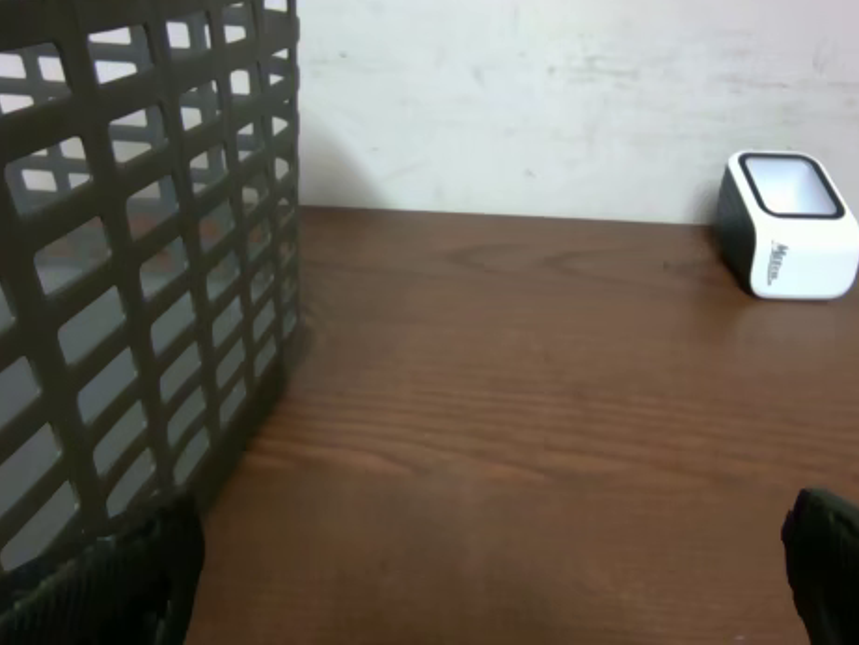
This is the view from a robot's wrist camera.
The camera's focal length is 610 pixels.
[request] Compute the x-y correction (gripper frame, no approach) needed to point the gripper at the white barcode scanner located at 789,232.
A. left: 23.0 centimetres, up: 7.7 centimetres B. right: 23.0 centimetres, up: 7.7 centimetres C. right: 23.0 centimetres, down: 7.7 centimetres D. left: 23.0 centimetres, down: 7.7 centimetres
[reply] C
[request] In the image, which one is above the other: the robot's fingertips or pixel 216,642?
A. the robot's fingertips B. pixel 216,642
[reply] A
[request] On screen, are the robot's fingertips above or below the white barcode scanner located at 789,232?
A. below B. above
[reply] A
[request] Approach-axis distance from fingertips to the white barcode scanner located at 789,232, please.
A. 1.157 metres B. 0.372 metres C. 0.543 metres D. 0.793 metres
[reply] B
